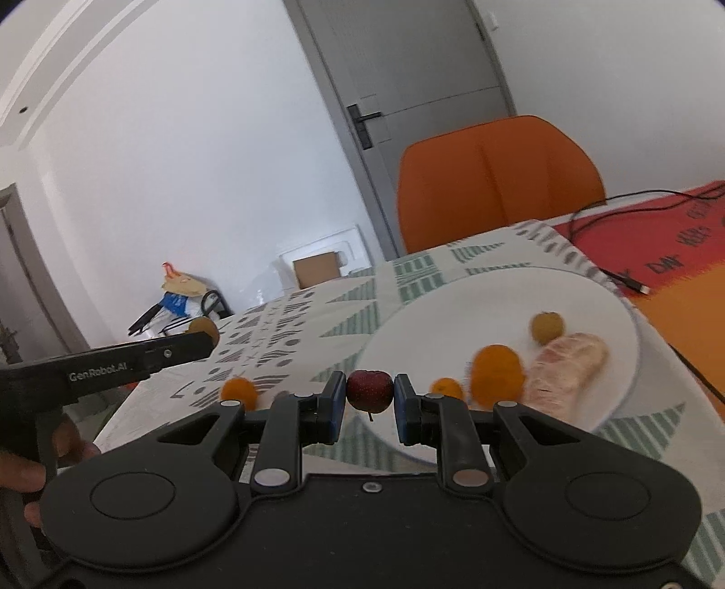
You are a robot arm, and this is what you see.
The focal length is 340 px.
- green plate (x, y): not visible
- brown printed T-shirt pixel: not in the image
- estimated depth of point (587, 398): 170 mm
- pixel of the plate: (453, 308)
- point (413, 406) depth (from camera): 98 mm
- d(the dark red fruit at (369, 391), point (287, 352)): 273 mm
